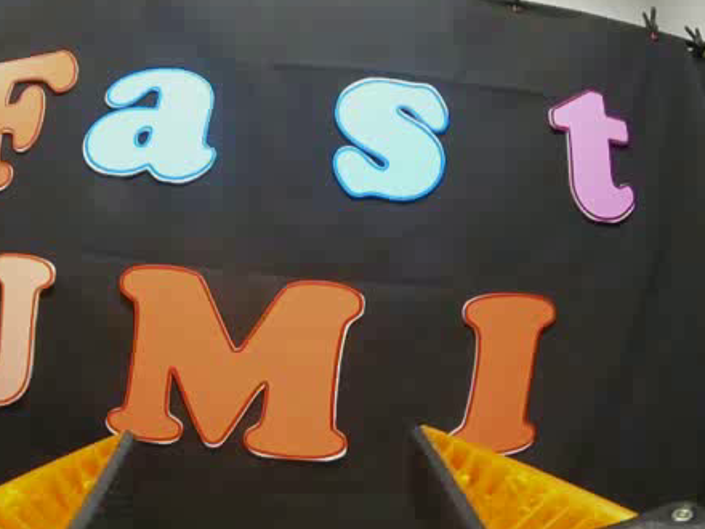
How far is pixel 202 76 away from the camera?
87.2 centimetres

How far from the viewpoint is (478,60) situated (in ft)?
3.057

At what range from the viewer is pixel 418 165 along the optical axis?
0.869 m

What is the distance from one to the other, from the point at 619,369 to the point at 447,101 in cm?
63.4

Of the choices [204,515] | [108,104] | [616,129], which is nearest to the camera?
[204,515]

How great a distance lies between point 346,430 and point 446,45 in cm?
82.0

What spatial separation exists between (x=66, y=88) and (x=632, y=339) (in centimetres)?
117.1

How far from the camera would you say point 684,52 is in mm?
919

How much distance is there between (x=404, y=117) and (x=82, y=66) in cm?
62.4

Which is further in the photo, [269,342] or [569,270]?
[569,270]

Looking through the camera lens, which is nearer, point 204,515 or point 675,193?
point 204,515

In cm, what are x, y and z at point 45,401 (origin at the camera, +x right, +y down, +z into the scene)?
(-49.1, 27.3, 73.3)

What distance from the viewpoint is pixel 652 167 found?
0.907 m

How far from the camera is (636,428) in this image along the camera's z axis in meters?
0.814

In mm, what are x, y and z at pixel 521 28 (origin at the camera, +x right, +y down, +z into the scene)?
(375, -552, 962)

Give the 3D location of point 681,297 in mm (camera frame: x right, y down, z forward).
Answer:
(611, 83, 832)

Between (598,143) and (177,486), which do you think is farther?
(598,143)

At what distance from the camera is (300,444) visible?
2.529 feet

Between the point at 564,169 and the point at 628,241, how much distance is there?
0.640 feet

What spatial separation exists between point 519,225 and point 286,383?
0.484m

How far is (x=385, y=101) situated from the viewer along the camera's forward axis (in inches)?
35.03

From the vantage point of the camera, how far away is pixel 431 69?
0.918 metres

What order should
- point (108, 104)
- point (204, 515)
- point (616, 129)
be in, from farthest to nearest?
point (616, 129)
point (108, 104)
point (204, 515)
